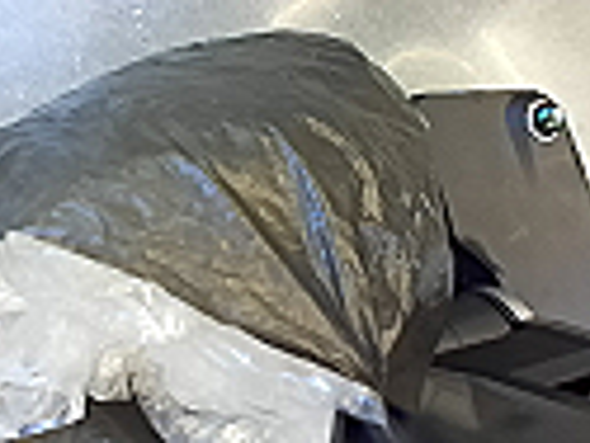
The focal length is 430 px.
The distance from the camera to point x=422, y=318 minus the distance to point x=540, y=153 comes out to -407mm.
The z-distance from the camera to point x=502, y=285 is 501mm.
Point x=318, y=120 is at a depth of 187mm.
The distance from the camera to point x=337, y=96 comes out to 214mm.
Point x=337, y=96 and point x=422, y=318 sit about 116mm from each other.
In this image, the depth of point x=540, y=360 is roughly 287mm.
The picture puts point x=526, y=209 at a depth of 541mm.
